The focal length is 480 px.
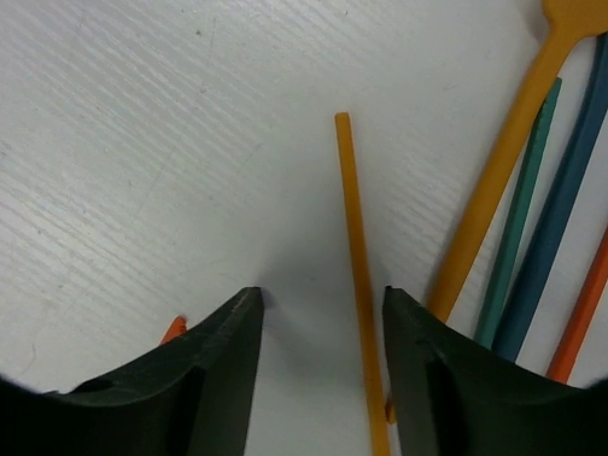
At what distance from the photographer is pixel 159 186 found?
0.14 m

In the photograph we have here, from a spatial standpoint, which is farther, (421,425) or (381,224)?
(381,224)

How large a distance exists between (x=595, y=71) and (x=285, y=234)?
4.05 inches

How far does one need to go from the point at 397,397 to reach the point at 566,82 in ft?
0.33

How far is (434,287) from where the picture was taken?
0.492ft

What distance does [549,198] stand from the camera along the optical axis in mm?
144

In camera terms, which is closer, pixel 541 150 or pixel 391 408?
pixel 541 150

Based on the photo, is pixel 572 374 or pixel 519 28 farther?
pixel 572 374

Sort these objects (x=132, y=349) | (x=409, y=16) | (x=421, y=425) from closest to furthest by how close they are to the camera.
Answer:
(x=421, y=425) → (x=409, y=16) → (x=132, y=349)

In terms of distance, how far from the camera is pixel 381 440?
0.16m

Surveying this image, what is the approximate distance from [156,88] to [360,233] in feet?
0.24

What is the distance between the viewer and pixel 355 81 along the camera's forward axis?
13.5 centimetres

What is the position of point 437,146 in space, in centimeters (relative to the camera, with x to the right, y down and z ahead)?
(4.0, -2.4, 14.0)

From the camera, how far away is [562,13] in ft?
0.40

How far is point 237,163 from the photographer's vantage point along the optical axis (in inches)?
5.55

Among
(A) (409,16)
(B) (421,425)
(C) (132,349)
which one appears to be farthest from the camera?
(C) (132,349)

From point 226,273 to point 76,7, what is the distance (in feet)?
0.28

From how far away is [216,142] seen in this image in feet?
0.46

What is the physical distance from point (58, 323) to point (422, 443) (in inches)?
4.73

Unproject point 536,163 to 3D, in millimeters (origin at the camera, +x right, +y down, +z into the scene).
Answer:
(69, -19, 139)

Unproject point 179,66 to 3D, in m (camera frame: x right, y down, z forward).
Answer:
(-0.035, -0.045, 0.134)

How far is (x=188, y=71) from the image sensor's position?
0.441 feet

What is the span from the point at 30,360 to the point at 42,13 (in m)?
0.11
